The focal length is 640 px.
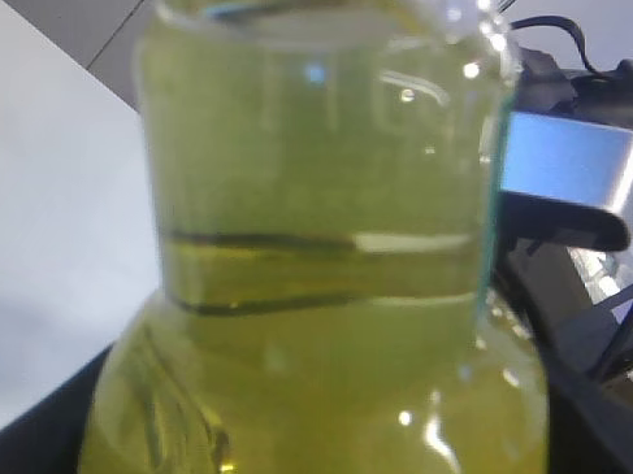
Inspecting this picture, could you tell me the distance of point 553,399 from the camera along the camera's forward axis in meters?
0.098

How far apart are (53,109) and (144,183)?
0.353ft

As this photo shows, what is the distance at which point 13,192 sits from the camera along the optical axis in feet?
1.650

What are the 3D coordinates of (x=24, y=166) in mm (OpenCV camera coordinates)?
(-242, -58, 529)

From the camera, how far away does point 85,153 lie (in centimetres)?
59.7

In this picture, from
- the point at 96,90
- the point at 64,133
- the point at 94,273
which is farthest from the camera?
the point at 96,90

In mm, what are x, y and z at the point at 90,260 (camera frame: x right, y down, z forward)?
(-183, 19, 518)

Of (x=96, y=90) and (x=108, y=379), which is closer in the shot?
(x=108, y=379)

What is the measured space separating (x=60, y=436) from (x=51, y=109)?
0.575 meters

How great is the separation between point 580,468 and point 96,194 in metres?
0.542

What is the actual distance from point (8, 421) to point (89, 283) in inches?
5.29

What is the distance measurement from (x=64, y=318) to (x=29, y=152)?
0.541ft

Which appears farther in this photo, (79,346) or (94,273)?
(94,273)

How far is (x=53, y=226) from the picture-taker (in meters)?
0.512

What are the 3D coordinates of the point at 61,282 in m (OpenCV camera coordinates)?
(-0.191, 0.034, 0.483)

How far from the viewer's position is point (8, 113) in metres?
0.555

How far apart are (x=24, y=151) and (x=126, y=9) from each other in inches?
12.46

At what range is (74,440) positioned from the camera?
0.287 feet

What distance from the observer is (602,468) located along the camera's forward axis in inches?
3.23

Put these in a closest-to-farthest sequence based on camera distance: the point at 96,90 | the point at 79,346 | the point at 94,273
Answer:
1. the point at 79,346
2. the point at 94,273
3. the point at 96,90

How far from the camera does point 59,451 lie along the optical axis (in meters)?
0.084

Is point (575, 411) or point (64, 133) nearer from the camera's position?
point (575, 411)

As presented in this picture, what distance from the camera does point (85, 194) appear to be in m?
0.562
